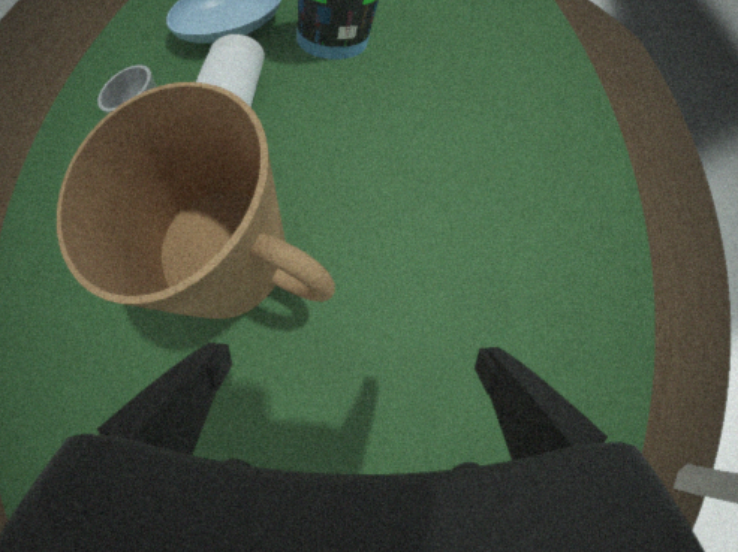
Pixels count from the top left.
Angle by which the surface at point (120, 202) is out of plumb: 0 degrees
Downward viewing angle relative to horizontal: 75 degrees
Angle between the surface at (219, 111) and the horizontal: 90 degrees
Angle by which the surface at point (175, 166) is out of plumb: 0 degrees
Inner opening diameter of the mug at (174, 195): 8.6 cm
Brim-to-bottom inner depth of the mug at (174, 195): 10.5 cm
